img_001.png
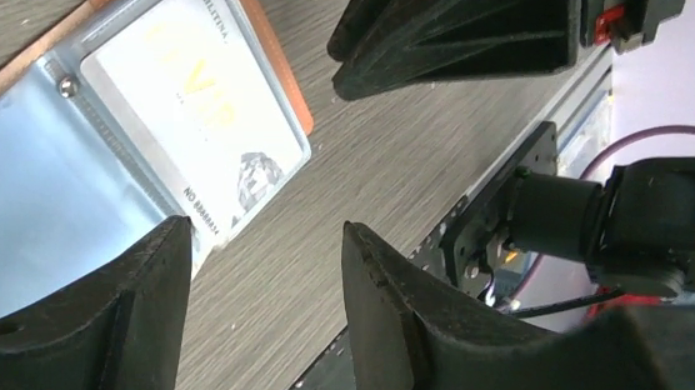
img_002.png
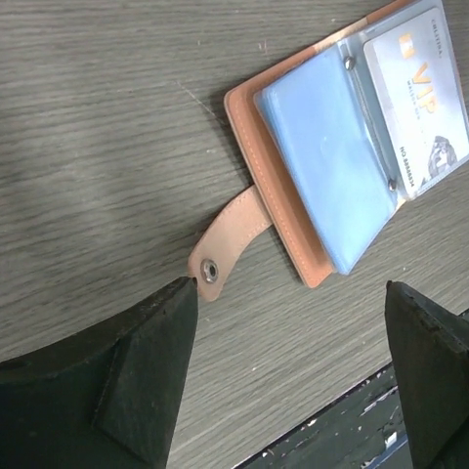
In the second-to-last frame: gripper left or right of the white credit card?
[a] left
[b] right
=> [b] right
